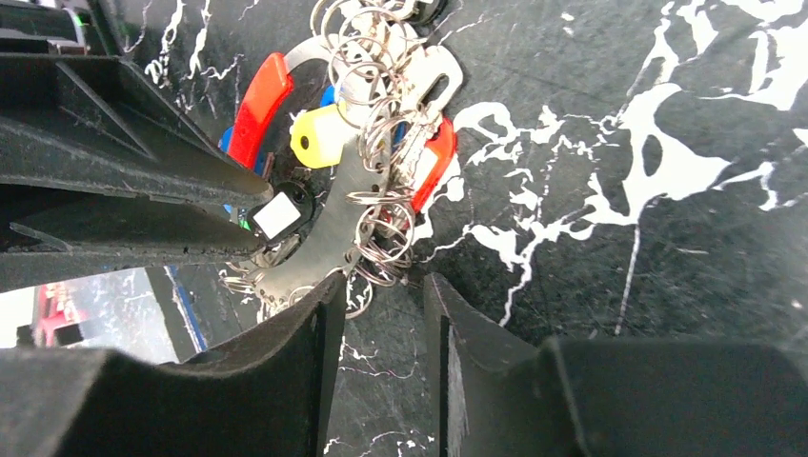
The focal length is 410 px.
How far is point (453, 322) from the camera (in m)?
0.093
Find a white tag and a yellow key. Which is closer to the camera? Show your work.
White tag: pixel (278, 214), depth: about 20.0 cm
Yellow key: pixel (321, 130), depth: about 15.5 cm
Comparison: 15.5 < 20.0
Closer to the camera: yellow key
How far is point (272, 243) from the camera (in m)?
0.205
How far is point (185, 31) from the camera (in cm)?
24.8
